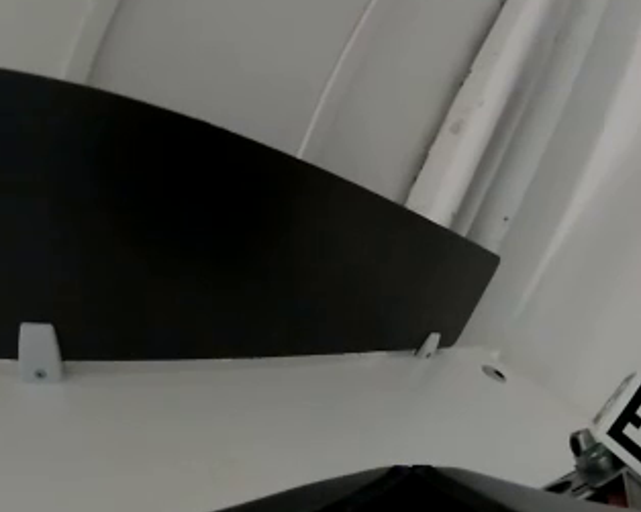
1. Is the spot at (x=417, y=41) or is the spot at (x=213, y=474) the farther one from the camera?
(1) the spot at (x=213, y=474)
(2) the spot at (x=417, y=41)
2
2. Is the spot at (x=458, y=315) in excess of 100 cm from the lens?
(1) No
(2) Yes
1
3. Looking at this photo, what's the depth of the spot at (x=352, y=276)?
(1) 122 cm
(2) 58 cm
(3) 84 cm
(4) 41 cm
4
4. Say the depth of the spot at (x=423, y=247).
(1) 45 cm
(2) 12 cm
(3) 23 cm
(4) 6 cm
1
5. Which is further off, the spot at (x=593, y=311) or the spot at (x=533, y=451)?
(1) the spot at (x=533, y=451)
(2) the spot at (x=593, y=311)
2
